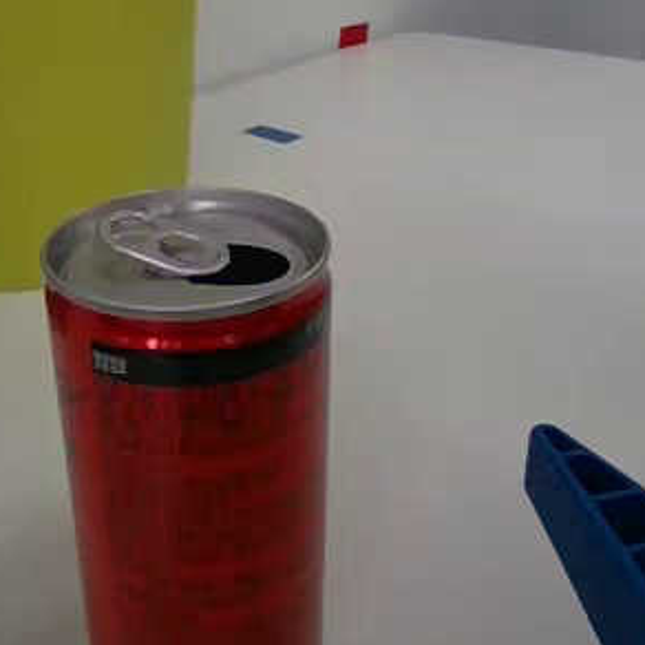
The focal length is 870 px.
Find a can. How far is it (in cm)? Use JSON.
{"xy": [193, 367], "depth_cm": 14.0}
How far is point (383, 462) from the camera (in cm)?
25.8
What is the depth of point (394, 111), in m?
0.588
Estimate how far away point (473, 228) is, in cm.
41.0
